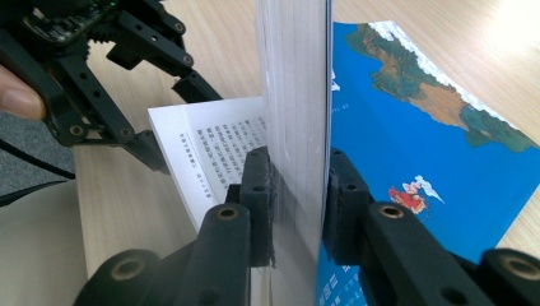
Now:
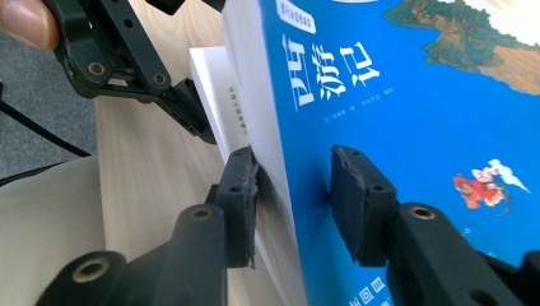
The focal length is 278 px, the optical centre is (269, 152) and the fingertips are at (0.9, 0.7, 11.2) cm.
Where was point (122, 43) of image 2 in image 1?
[94, 109]
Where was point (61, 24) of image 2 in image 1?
[47, 103]
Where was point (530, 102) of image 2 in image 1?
[445, 131]
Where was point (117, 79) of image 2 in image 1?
[92, 132]
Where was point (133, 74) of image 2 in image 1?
[103, 129]
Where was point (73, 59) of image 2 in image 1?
[57, 125]
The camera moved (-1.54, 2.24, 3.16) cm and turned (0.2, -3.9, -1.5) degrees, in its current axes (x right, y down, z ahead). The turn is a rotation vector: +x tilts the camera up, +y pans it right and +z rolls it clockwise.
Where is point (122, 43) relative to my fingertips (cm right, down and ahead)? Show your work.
In image 1: (94, 109)
Lens distortion: small
Without the rotation = (94, 109) rotated by (-0.2, 3.9, 1.5) degrees = (121, 107)
Disparity in y = 107 - 43 = 64 px
Pixels from centre = 107 - 152 = -45 px
Depth = (focal length × move down - pixels from centre × move ahead) / disparity = (278 × 2.24 - (-45) × 3.16) / 64 = (622.72 - (-142.2)) / 64 = 764.92 / 64 = 12.0 cm
Right of the camera = (x - centre x) × depth / focal length = (122 - 269) × 12.0 / 278 = -6.3 cm
Down from the camera = (y - centre y) × depth / focal length = (43 - 152) × 12.0 / 278 = -4.7 cm
Offset = (right, down, depth) - fingertips = (-6.3, -4.7, 12.0) - (0.9, 0.7, 11.2) = (-7.2, -5.4, 0.8) cm
If I closed now, would that point be between the fingertips? no
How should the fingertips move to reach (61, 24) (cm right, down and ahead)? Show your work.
In image 1: (47, 103)
Lens distortion: small
Without the rotation = (47, 103) rotated by (-0.2, 3.9, 1.5) degrees = (78, 101)
Disparity in y = 101 - 24 = 77 px
Pixels from centre = 101 - 152 = -51 px
Depth = (focal length × move down - pixels from centre × move ahead) / disparity = (278 × 2.24 - (-51) × 3.16) / 77 = (622.72 - (-161.16)) / 77 = 783.88 / 77 = 10.2 cm
Right of the camera = (x - centre x) × depth / focal length = (61 - 269) × 10.2 / 278 = -7.6 cm
Down from the camera = (y - centre y) × depth / focal length = (24 - 152) × 10.2 / 278 = -4.7 cm
Offset = (right, down, depth) - fingertips = (-7.6, -4.7, 10.2) - (0.9, 0.7, 11.2) = (-8.5, -5.4, -1.0) cm
If I closed now, would that point be between the fingertips? no
